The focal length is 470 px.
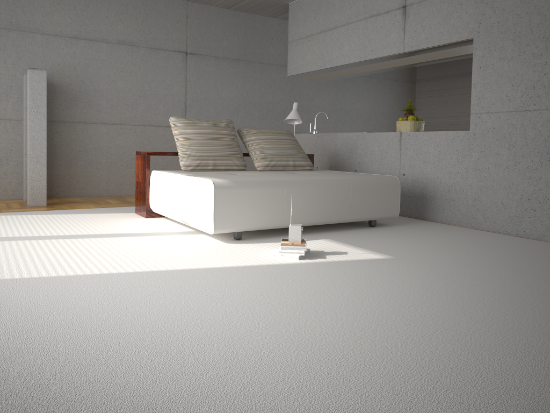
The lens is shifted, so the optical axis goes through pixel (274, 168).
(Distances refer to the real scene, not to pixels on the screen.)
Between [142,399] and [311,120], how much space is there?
7.99m

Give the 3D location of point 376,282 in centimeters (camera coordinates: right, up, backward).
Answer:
(61, -68, -284)

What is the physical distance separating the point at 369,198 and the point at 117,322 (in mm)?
3089

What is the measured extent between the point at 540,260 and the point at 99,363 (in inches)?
125

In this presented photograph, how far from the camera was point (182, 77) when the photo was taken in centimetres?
777

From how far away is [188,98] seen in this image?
25.7 feet

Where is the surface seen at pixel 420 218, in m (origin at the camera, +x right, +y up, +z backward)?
(1.68, -0.57, -5.49)

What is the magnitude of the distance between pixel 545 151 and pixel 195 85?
536 centimetres

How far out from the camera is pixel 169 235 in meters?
4.19

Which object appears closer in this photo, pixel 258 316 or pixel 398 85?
pixel 258 316

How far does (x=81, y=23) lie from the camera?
692cm

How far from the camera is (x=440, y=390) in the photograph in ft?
5.16

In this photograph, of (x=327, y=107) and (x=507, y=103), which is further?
(x=327, y=107)

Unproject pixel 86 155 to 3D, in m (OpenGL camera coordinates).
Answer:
(-2.80, 0.20, -7.04)

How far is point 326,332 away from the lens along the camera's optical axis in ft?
6.75

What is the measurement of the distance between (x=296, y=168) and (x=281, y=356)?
3903 mm

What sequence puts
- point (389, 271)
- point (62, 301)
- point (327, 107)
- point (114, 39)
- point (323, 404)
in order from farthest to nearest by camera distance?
point (327, 107) > point (114, 39) > point (389, 271) > point (62, 301) > point (323, 404)

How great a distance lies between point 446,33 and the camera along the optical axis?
17.0 ft

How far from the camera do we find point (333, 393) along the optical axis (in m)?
1.54

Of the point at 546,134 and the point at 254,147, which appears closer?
the point at 546,134

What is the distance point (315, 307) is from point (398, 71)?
29.1 feet

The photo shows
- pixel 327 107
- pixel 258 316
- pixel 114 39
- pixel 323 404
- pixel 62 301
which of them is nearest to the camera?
pixel 323 404

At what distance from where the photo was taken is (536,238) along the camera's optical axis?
4.35m
